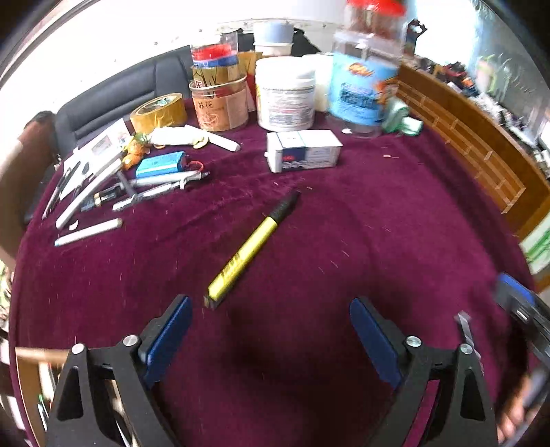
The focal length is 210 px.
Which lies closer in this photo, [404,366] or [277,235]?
[404,366]

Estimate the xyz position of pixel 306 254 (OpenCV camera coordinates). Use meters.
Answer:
(0.029, 0.015, 0.175)

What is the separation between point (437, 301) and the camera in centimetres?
14.4

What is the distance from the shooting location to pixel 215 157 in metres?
0.25

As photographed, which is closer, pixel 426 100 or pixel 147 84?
pixel 426 100

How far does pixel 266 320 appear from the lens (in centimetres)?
14.6

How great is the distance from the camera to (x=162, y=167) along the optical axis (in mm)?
221

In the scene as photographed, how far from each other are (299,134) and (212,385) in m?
0.25

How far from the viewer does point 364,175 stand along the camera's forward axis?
229mm

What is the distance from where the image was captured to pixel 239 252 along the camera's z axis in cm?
16.9

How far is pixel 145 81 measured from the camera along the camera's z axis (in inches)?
30.78

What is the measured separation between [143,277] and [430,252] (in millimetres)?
280

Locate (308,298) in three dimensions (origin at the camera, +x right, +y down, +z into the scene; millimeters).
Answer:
(28, 47, 155)

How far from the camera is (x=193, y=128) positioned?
0.27 meters

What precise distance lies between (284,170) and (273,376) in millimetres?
200

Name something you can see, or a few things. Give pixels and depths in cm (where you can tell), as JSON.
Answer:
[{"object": "white box", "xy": [302, 154], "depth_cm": 21.3}, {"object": "blue pack", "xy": [159, 163], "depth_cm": 22.5}, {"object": "yellow pen", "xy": [250, 247], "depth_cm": 17.1}, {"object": "brown tub", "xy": [220, 102], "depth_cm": 24.1}, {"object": "white tub", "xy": [285, 94], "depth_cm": 22.6}, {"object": "wooden tray", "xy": [31, 371]}]

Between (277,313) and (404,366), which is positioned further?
(277,313)

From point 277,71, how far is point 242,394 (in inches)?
13.11
